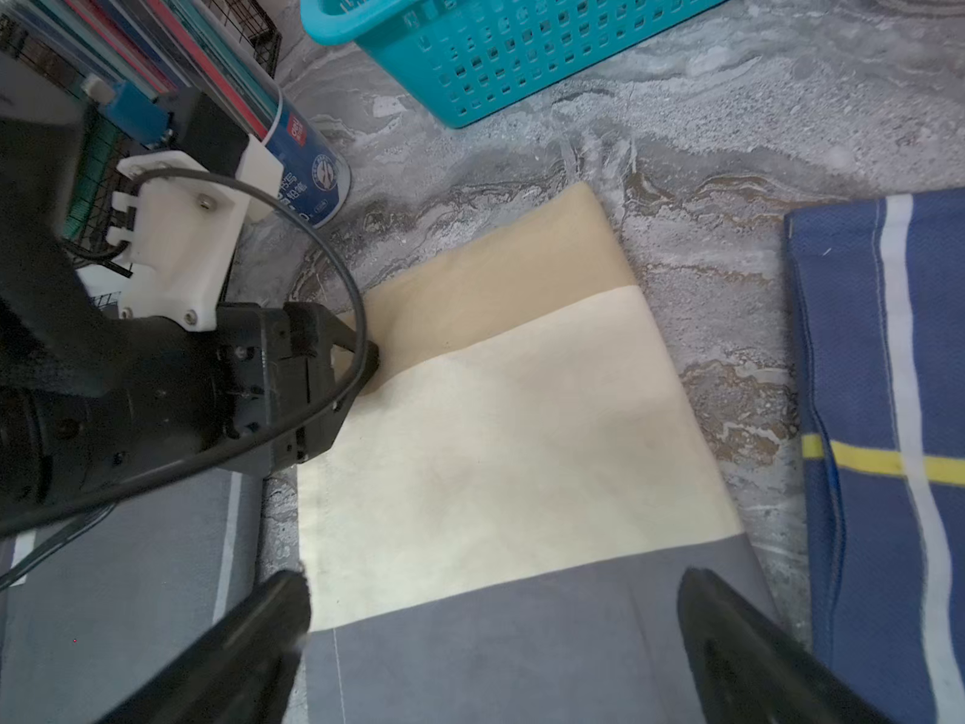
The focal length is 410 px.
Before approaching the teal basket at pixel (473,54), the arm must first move 0.021 m left and 0.133 m up.
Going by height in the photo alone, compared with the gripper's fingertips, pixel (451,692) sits lower.
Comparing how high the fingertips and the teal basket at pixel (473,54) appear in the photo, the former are lower.
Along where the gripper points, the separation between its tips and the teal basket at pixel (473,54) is 0.236 m.
